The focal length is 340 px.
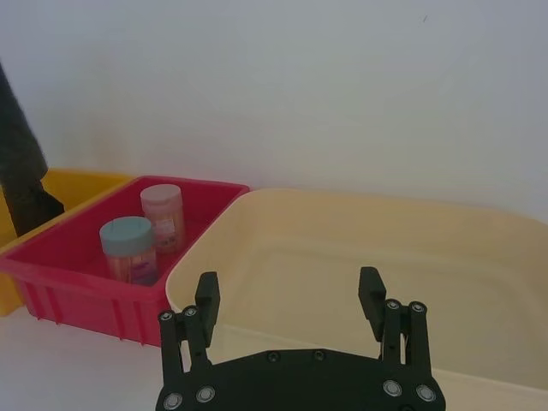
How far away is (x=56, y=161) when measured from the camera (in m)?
0.564

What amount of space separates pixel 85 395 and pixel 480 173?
453 mm

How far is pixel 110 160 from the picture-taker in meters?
0.534

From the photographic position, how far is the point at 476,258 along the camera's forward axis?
1.287 feet

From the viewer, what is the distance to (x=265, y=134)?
44.2 cm

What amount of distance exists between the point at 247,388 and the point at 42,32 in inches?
22.76

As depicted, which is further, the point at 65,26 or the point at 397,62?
the point at 65,26

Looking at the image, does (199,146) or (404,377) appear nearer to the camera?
(404,377)

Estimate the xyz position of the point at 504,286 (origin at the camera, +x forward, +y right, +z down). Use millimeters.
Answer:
(372, 256, 90)

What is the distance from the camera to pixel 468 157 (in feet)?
1.251

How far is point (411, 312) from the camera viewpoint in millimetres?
142

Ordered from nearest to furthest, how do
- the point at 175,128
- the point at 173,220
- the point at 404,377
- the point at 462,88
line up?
the point at 404,377 → the point at 462,88 → the point at 173,220 → the point at 175,128

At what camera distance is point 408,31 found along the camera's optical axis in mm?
342

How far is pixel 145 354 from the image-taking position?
1.002 feet

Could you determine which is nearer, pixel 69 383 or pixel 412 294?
pixel 69 383

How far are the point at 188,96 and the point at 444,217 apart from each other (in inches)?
14.03

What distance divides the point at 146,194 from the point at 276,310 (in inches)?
8.36

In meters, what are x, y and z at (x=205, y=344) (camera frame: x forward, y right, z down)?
(0.131, -0.028, 0.054)

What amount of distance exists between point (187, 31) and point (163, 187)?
0.196 meters

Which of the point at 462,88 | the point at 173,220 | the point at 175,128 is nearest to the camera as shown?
the point at 462,88

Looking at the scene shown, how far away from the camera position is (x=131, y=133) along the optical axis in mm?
502

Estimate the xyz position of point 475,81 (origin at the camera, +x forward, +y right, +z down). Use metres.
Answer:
(0.346, 0.208, -0.129)

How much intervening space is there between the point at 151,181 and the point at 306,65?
0.280 meters
